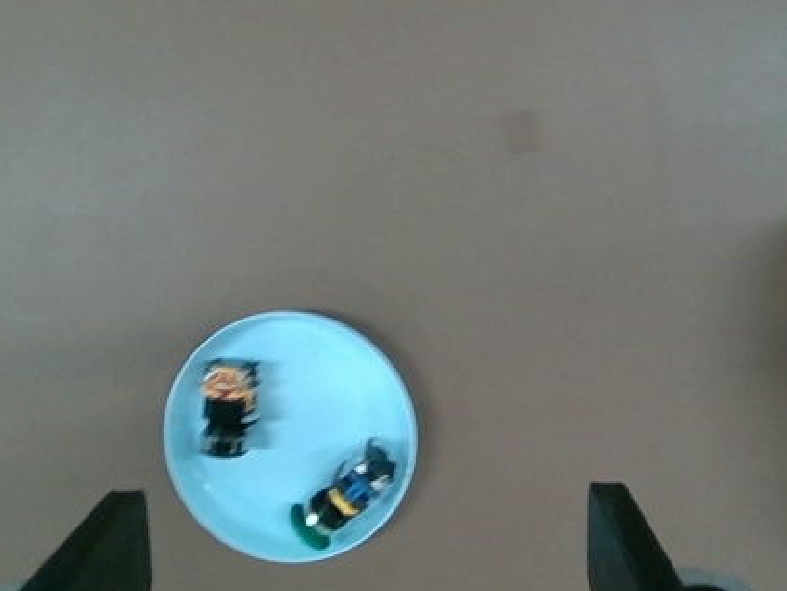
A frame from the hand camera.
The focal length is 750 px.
How big is the sideways gap from the hand to the switch located at (231, 405), and which way (millimetres)? Reply in plain English.
=> 124 mm left to line up with the switch located at (231, 405).
Moving forward 280 mm along where it's aimed, does the hand stay short of the switch located at (231, 405)? Yes or no?
=> yes
